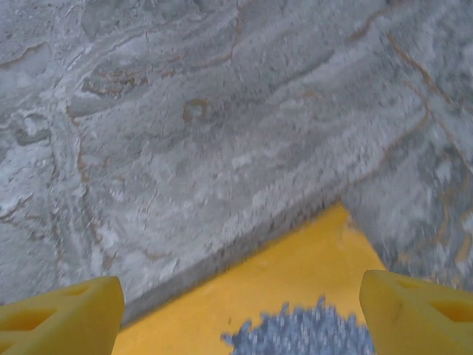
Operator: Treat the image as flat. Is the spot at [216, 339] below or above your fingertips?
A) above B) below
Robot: B) below
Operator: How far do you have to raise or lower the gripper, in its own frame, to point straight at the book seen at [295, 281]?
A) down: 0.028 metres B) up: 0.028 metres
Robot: A) down: 0.028 metres
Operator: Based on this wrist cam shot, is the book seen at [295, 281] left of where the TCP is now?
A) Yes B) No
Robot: B) No
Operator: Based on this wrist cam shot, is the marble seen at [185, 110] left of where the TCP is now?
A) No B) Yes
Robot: B) Yes
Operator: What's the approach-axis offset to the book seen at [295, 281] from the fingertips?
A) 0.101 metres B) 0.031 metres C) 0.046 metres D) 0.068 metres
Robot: B) 0.031 metres
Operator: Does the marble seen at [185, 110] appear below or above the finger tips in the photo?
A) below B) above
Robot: B) above
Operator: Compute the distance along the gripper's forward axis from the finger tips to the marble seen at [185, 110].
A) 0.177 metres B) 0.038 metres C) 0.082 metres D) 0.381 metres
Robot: C) 0.082 metres
